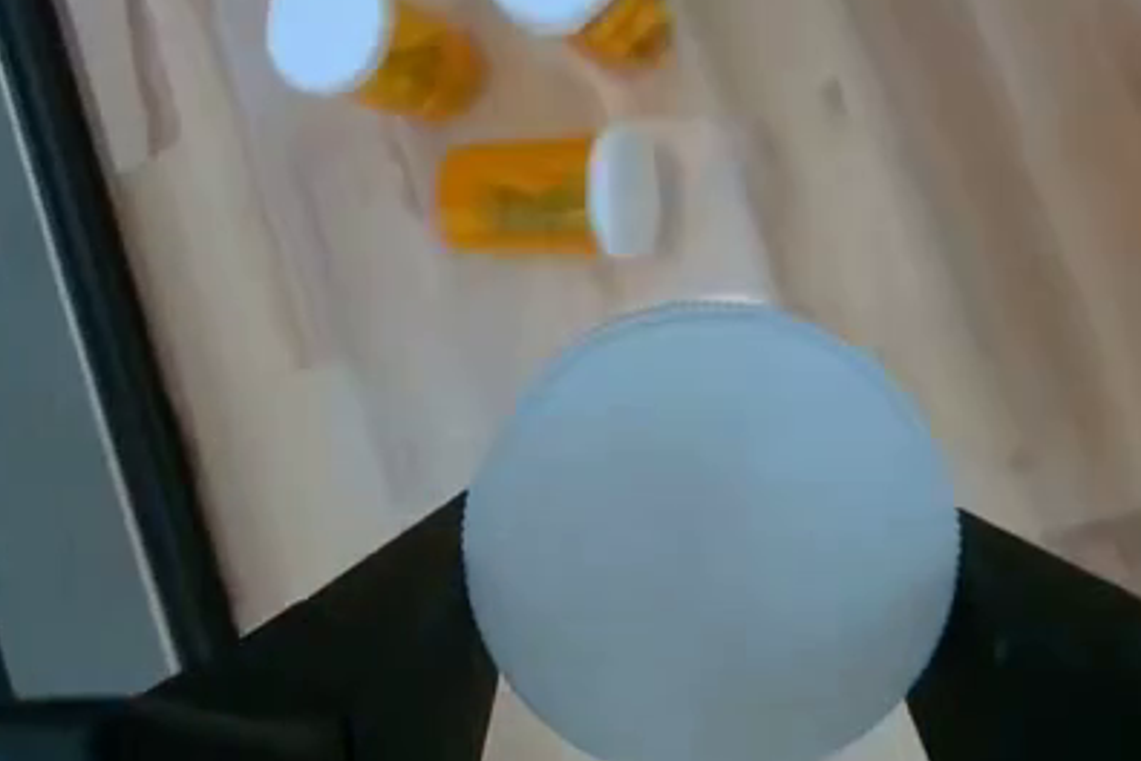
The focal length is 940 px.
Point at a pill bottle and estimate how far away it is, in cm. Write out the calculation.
Location: (361, 44)
Endpoints: (339, 95), (403, 2)
Apparent span = sqrt((403 - 339)^2 + (95 - 2)^2) = 113 px
Actual span ≈ 3.6 cm
Distance = focal length * actual span / apparent span = 940 * 3.6 / 113 = 29.9 cm
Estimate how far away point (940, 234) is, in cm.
30.0
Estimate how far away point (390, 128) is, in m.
0.37
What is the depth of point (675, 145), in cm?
33.0
